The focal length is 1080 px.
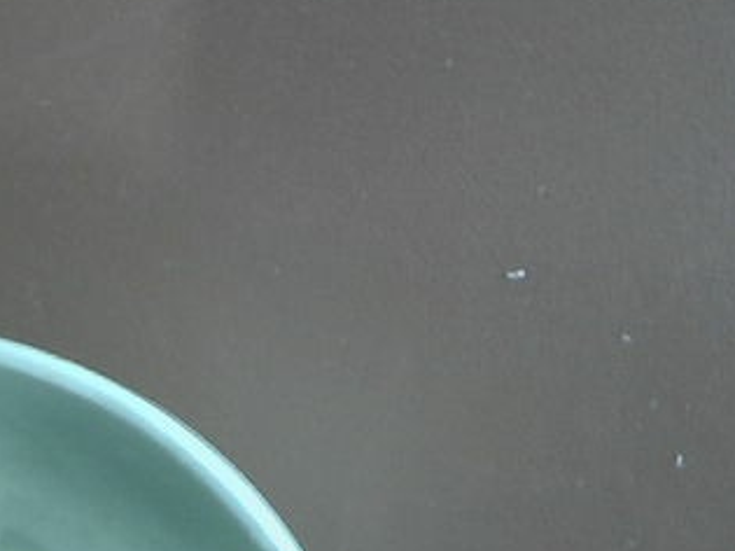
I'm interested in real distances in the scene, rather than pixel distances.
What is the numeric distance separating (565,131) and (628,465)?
5.6cm

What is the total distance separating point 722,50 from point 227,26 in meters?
0.080

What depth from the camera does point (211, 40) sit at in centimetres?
17.9

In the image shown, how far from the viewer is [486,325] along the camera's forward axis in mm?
182

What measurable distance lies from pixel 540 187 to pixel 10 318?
0.094 metres

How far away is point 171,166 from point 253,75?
0.82 inches

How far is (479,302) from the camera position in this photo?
7.16 inches

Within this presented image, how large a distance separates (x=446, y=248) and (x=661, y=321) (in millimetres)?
36

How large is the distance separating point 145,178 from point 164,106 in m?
0.013

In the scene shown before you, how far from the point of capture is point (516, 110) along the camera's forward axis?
7.02 inches

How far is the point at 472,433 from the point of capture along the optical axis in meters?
0.184

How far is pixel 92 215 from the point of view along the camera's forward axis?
18.3 cm

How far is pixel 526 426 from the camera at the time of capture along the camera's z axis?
0.184m

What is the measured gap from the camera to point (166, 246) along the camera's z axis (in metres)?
0.183

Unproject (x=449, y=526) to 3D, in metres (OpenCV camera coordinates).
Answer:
(0.013, 0.042, 0.186)

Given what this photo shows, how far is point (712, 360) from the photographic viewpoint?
181 mm

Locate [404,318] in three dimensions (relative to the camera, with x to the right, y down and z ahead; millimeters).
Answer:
(6, 7, 183)

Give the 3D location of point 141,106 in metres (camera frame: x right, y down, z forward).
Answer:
(-0.039, -0.029, 0.181)
